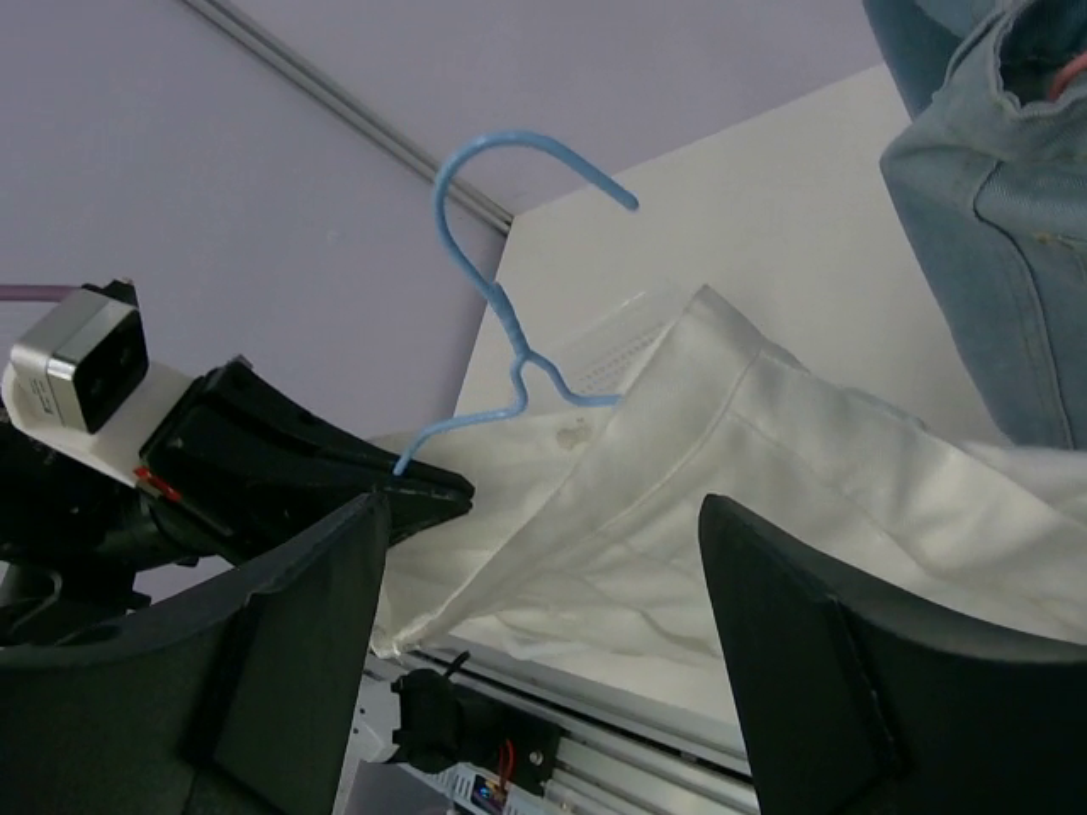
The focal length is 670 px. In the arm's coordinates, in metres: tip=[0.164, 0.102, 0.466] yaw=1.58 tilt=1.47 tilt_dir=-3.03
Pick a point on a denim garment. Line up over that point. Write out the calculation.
Denim garment: pixel (987, 170)
Where the gripper would land: (1038, 711)
Gap right in the picture: about 0.103 m (measured in the arm's xy plane; from this camera angle, the point appears left of the landing spot)
Gap up in the picture: about 0.152 m
Picture right, in the arm's axes = (cos(yaw), sin(yaw)) = (cos(1.58), sin(1.58)) = (-0.009, 1.000)
Picture up, in the arm's axes = (-sin(yaw), cos(yaw)) = (-1.000, -0.009)
Move = gap right * picture right + gap up * picture up = 0.103 * (-0.009, 1.000) + 0.152 * (-1.000, -0.009) = (-0.153, 0.102) m
Target = tip + move = (0.164, 0.102) + (-0.153, 0.102) = (0.011, 0.204) m
Length of the move = sqrt((-0.153)^2 + 0.102^2) = 0.184 m
Lined up already (within 0.02 m)? 0.184 >= 0.02, so no
